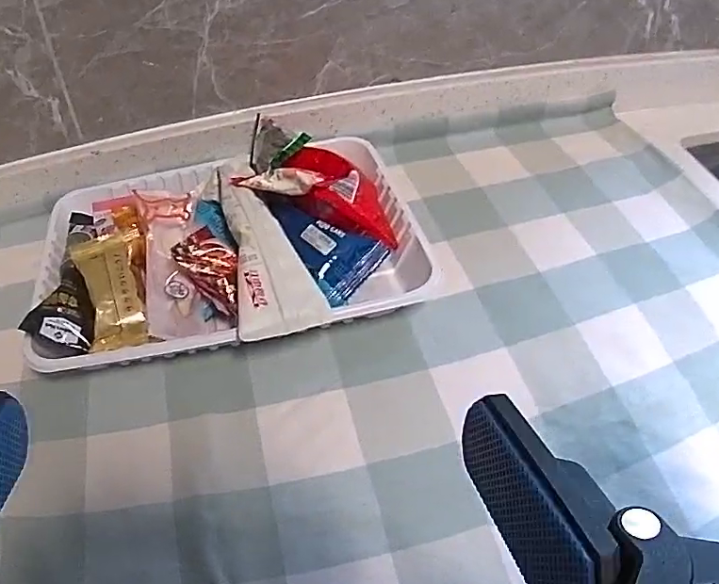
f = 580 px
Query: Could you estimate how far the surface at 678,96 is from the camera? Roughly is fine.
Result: 595 mm
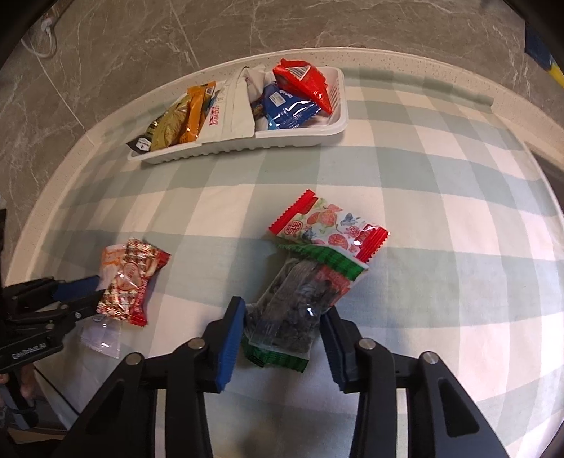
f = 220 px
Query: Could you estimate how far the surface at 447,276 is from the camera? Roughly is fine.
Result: 115 mm
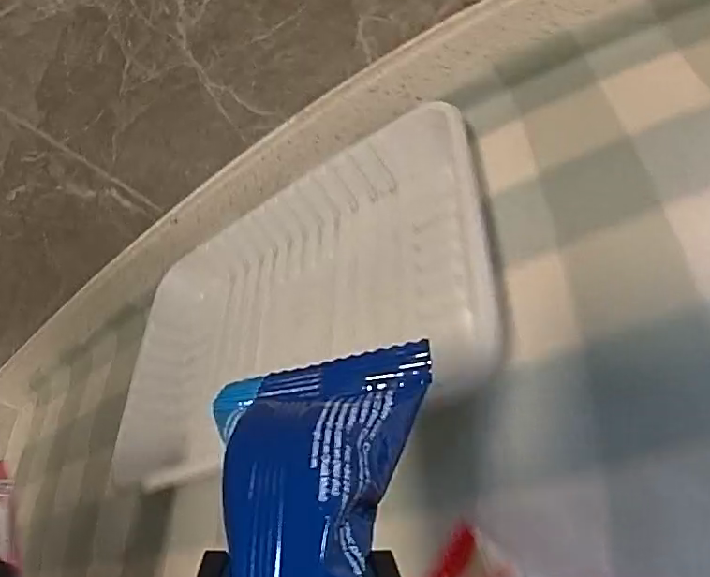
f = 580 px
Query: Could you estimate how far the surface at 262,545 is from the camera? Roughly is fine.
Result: 102 mm
